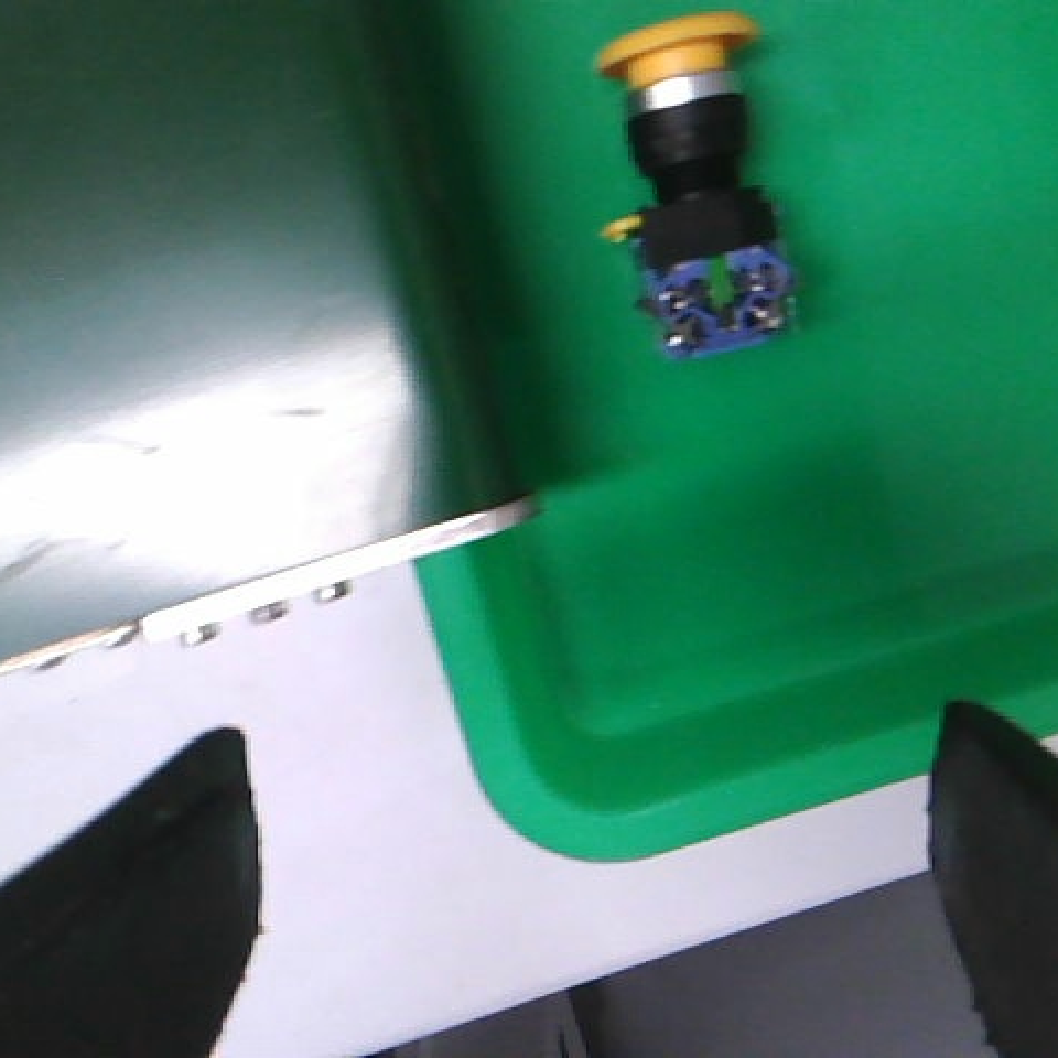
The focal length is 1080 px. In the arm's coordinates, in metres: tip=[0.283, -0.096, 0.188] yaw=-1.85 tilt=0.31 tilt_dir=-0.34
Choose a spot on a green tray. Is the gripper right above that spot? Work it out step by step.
Green tray: pixel (1001, 483)
Going straight down, the gripper lands at: (594, 591)
Gap right in the image ≈ 0.111 m
Gap up in the image ≈ 0.026 m
Image right, in the arm's axes = (cos(yaw), sin(yaw)) = (cos(-1.85), sin(-1.85)) = (-0.276, -0.961)
Image up, in the arm's axes = (-sin(yaw), cos(yaw)) = (0.961, -0.276)
Move = gap right × image right + gap up × image up = 0.111 × (-0.276, -0.961) + 0.026 × (0.961, -0.276) = (-0.006, -0.114) m
Goal = tip + move = (0.283, -0.096) + (-0.006, -0.114) = (0.277, -0.210) m
Distance to move = √((-0.006)² + (-0.114)²) = 0.114 m
Lined up (within 0.02 m)? 0.114 ≥ 0.02, so no
